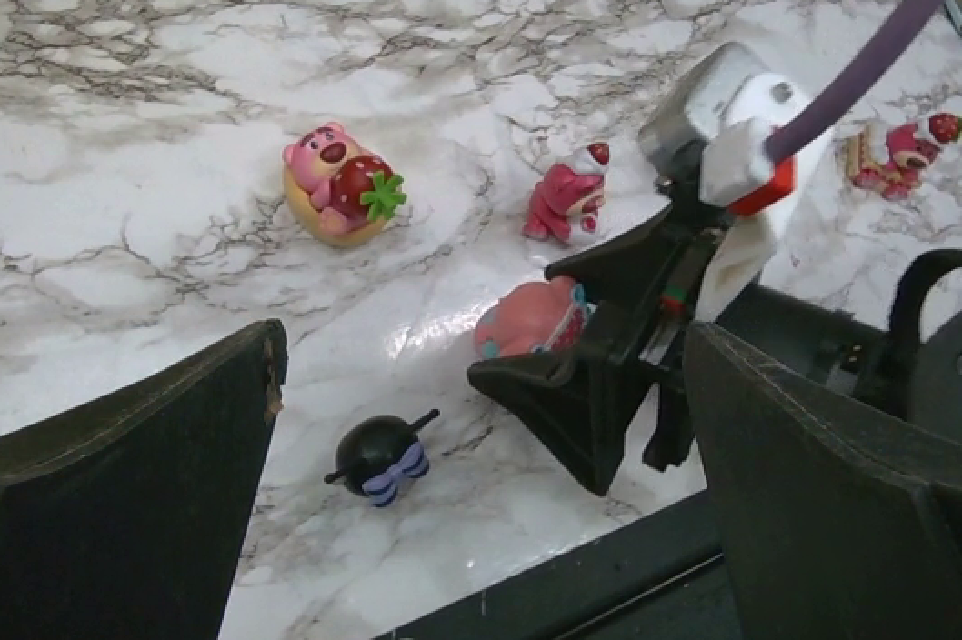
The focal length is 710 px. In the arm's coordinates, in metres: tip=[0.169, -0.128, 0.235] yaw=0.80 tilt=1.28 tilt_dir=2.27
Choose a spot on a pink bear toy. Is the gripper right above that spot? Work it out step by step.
Pink bear toy: at (541, 315)
Where the gripper would land: (363, 444)
Offset right in the picture ≈ 0.075 m
Offset up in the picture ≈ 0.059 m
Picture right, in the arm's axes = (cos(yaw), sin(yaw)) = (cos(0.80), sin(0.80)) = (0.697, 0.717)
Picture up, in the arm's axes = (-sin(yaw), cos(yaw)) = (-0.717, 0.697)
Move = offset right * picture right + offset up * picture up = 0.075 * (0.697, 0.717) + 0.059 * (-0.717, 0.697) = (0.010, 0.095) m
Target = tip + move = (0.169, -0.128) + (0.010, 0.095) = (0.179, -0.033) m
Distance to move = sqrt(0.010^2 + 0.095^2) = 0.096 m
Lined up (within 0.02 m)? 0.096 >= 0.02, so no
